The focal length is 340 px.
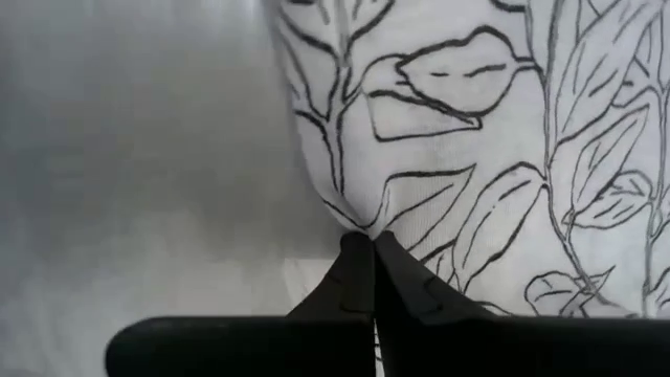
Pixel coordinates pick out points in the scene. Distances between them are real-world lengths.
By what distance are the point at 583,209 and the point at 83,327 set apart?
160 mm

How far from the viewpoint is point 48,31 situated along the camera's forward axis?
0.067 metres

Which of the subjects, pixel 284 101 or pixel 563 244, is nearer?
pixel 284 101

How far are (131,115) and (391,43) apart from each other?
66 mm

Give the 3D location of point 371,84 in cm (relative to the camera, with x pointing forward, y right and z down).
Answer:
(9.2, 1.0, -2.9)

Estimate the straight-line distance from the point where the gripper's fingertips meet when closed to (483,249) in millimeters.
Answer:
40

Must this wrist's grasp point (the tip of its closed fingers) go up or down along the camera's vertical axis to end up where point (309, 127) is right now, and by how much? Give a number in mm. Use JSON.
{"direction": "up", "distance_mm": 35}

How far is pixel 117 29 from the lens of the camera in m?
0.071

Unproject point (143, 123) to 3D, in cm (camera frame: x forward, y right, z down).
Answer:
(7.8, -4.4, -1.5)

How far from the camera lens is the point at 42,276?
0.266 ft

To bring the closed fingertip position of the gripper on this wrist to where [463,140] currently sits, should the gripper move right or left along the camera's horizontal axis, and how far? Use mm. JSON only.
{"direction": "right", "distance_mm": 28}

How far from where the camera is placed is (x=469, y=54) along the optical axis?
0.310 feet

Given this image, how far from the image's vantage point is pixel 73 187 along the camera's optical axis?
0.254 ft

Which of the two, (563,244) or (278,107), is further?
(563,244)

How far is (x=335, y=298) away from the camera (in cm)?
6.4

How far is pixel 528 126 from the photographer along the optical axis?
0.105 metres

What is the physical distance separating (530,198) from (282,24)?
94mm

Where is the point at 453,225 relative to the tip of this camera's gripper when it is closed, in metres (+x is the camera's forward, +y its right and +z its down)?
(0.001, 0.028, -0.007)

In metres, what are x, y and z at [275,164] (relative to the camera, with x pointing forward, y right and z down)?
(0.092, -0.016, -0.007)

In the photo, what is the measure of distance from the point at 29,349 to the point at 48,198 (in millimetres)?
42

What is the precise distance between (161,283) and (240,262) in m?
0.021

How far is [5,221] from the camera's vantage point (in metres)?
0.075

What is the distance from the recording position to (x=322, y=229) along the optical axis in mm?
102

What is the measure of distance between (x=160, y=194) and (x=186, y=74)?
0.098 ft
